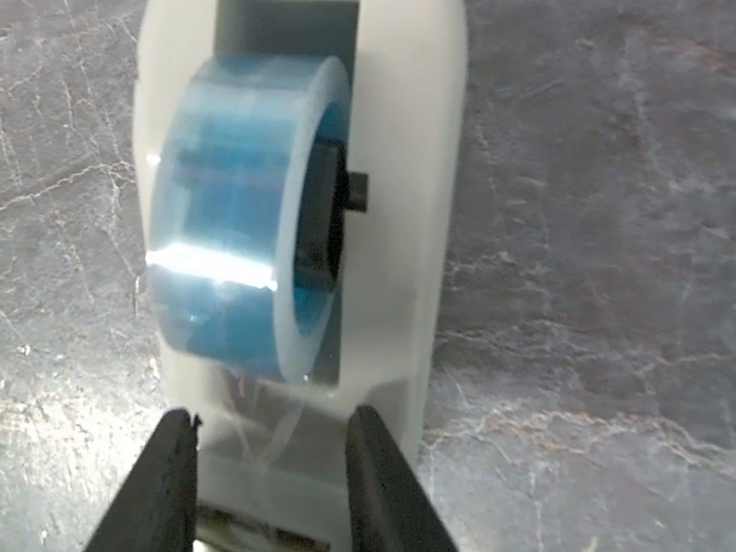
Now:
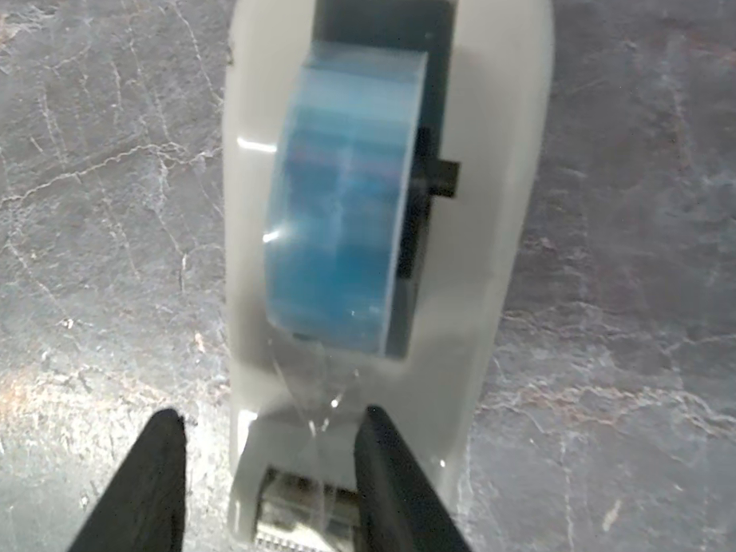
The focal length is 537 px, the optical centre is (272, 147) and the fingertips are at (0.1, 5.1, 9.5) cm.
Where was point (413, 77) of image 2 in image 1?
[304, 83]
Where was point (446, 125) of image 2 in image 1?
[352, 133]
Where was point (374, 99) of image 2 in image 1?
[260, 108]
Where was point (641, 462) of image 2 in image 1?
[618, 496]
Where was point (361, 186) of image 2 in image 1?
[247, 200]
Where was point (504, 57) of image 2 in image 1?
[410, 60]
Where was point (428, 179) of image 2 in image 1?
[335, 192]
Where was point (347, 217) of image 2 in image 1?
[235, 234]
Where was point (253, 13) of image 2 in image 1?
[157, 24]
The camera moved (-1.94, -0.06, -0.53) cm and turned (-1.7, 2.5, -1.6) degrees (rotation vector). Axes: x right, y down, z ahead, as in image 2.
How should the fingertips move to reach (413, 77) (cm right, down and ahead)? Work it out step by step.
Match in image 1: (304, 83)
Lens distortion: small
Without the rotation = (304, 83) rotated by (1.7, -2.5, 1.6) degrees = (283, 67)
Disparity in x = 283 - 413 = -130 px
Pixels from centre = 283 - 272 = 11 px
Depth = (focal length · move right - pixels from centre · move ahead) / disparity = (537 · (-1.94) - 11 · (-0.53)) / (-130) = (-1041.78 - (-5.83)) / (-130) = -1035.95 / (-130) = 8.0 cm
Right of the camera = (x - centre x) · depth / focal length = (413 - 272) · 8.0 / 537 = 2.1 cm
Down from the camera = (y - centre y) · depth / focal length = (77 - 147) · 8.0 / 537 = -1.0 cm
From the fingertips = (right, down, depth) - fingertips = (2.1, -1.0, 8.0) - (0.1, 5.1, 9.5) = (2.0, -6.1, -1.5) cm
Between the fingers? no
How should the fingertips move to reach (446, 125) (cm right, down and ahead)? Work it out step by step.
Match in image 1: (352, 133)
Lens distortion: small
Without the rotation = (352, 133) rotated by (1.7, -2.5, 1.6) degrees = (329, 119)
Disparity in x = 329 - 446 = -117 px
Pixels from centre = 329 - 272 = 57 px
Depth = (focal length · move right - pixels from centre · move ahead) / disparity = (537 · (-1.94) - 57 · (-0.53)) / (-117) = (-1041.78 - (-30.21)) / (-117) = -1011.57 / (-117) = 8.6 cm
Right of the camera = (x - centre x) · depth / focal length = (446 - 272) · 8.6 / 537 = 2.8 cm
Down from the camera = (y - centre y) · depth / focal length = (125 - 147) · 8.6 / 537 = -0.4 cm
From the fingertips = (right, down, depth) - fingertips = (2.8, -0.4, 8.6) - (0.1, 5.1, 9.5) = (2.7, -5.5, -0.9) cm
Between the fingers? no
